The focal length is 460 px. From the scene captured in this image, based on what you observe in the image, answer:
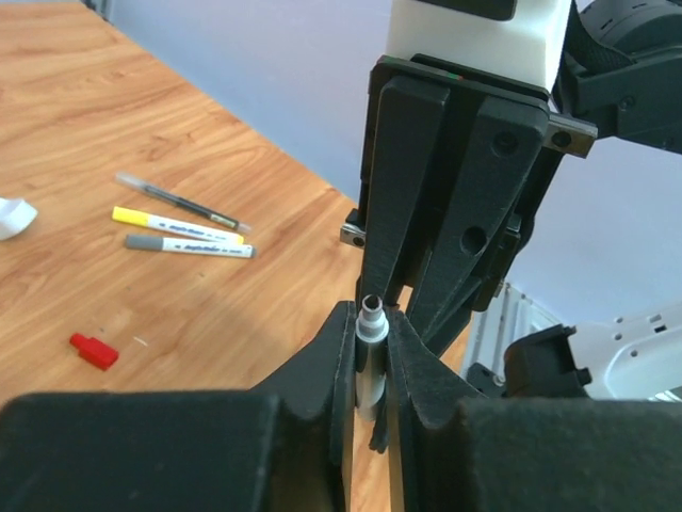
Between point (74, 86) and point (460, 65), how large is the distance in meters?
0.54

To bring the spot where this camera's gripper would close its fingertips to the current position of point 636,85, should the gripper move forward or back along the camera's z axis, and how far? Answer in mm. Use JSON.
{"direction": "forward", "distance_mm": 42}

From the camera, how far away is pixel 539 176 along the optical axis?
6.83 inches

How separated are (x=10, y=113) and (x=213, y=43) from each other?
0.32 meters

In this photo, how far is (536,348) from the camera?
383 millimetres

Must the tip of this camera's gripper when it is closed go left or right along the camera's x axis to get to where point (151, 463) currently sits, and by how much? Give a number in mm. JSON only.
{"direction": "left", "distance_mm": 23}

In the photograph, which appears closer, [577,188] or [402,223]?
[402,223]

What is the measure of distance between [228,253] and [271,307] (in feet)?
0.23

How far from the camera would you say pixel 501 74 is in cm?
15.1

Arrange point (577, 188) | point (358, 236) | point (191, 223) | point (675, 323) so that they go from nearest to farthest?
point (358, 236) < point (675, 323) < point (191, 223) < point (577, 188)

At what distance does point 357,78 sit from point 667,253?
487 mm

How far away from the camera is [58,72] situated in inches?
21.58

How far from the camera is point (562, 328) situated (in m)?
0.39

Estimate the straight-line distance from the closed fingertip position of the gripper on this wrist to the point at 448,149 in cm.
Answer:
6.2

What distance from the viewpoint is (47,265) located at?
0.38 m

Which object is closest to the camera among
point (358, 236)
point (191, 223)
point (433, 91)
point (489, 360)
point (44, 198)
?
point (433, 91)

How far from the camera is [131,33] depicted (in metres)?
0.74

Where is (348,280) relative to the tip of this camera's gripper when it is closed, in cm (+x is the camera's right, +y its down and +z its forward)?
(0.0, 0.8, 38.9)

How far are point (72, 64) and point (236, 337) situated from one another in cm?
40.8

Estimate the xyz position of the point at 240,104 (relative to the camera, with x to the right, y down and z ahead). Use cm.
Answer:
(-15.5, -23.6, 73.0)

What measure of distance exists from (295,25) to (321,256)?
1.093ft

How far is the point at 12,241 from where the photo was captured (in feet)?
1.25

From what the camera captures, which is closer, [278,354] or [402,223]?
[402,223]

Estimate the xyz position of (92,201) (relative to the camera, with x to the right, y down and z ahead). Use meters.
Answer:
(-0.232, -0.051, 0.446)

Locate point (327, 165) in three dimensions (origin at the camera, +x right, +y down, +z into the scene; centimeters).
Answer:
(-1.9, -14.0, 72.3)

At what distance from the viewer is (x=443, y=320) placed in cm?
17.4

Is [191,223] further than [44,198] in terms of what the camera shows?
Yes
